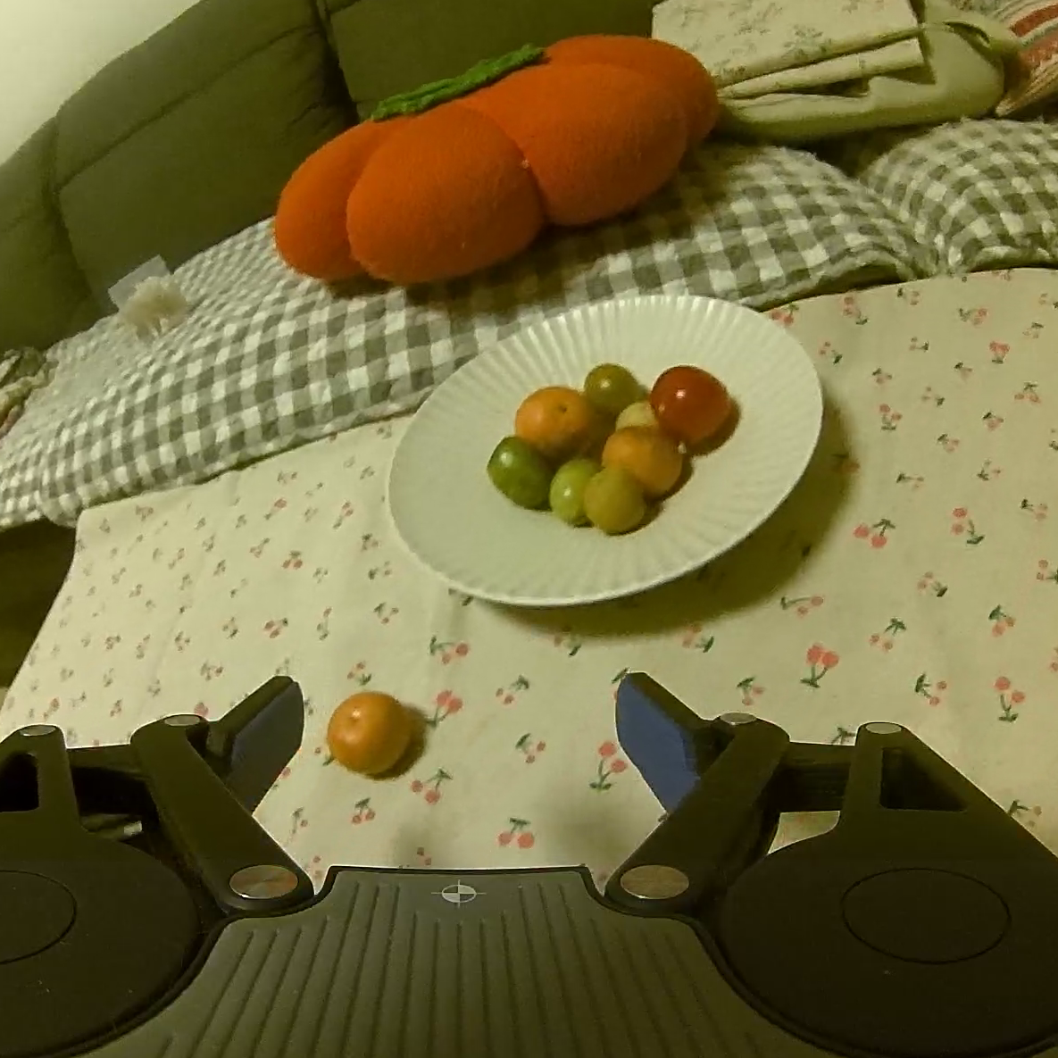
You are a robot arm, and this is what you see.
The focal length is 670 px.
Is the red tomato at pixel (690, 403) wider than 3 in across?
(A) Yes
(B) No
(B)
Moving the red tomato at pixel (690, 403) toward the white fluted paper plate at pixel (502, 552): is that a move to the left or to the right in this view?
(A) left
(B) right
(A)
